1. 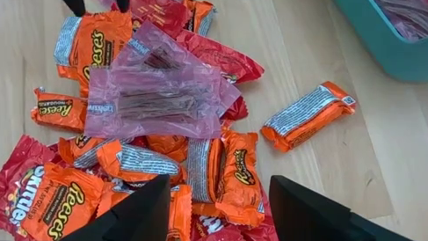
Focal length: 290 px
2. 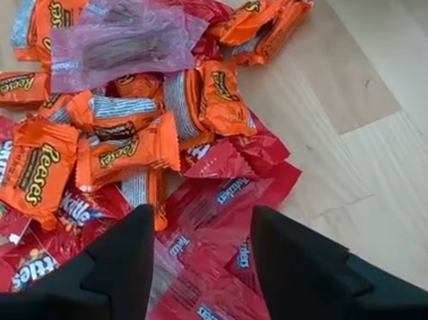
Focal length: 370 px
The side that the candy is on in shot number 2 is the left.
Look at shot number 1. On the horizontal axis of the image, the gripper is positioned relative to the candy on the left.
